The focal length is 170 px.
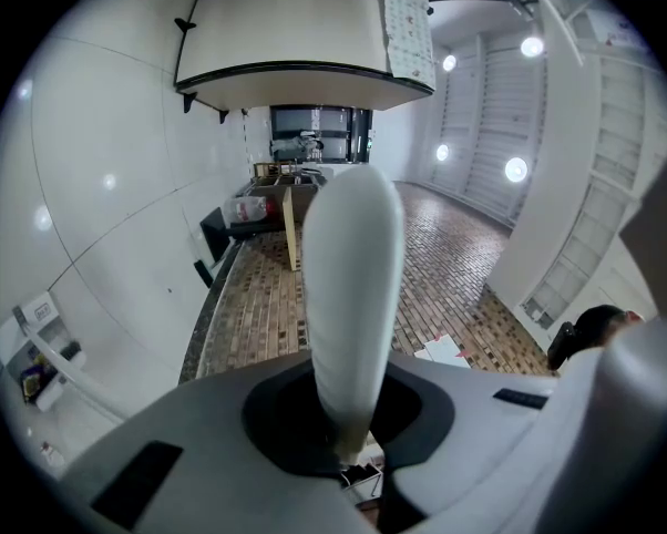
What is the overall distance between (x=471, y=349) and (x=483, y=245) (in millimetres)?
1963

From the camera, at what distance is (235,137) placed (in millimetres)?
1697

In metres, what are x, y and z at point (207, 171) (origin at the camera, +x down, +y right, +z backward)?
(-0.845, -1.134, -1.176)

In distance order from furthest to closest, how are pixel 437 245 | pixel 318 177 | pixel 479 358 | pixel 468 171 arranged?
1. pixel 468 171
2. pixel 318 177
3. pixel 437 245
4. pixel 479 358

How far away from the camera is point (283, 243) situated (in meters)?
1.843

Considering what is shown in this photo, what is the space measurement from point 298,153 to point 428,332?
5.533 meters

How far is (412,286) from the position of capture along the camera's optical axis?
1.323 meters

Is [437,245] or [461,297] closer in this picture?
[461,297]

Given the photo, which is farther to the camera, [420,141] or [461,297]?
[420,141]

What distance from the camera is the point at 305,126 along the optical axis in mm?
4240

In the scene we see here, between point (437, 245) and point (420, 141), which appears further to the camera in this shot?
point (420, 141)

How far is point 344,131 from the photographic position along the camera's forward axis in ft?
14.896

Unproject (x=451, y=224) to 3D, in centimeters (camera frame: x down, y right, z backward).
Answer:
(-75.8, 209.6, -252.6)

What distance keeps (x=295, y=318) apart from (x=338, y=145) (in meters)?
5.785

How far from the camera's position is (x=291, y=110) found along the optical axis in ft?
12.539

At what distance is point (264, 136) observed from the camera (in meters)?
3.170

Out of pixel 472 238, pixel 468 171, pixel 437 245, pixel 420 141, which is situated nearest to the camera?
pixel 437 245

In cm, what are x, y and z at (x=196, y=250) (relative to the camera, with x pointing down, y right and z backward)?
(-11.5, -103.6, -107.2)

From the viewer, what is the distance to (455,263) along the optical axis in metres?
1.589

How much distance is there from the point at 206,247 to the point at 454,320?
6.659ft

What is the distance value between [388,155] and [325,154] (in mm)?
2306

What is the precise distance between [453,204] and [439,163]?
273.0 centimetres

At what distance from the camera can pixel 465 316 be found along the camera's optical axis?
1043 millimetres
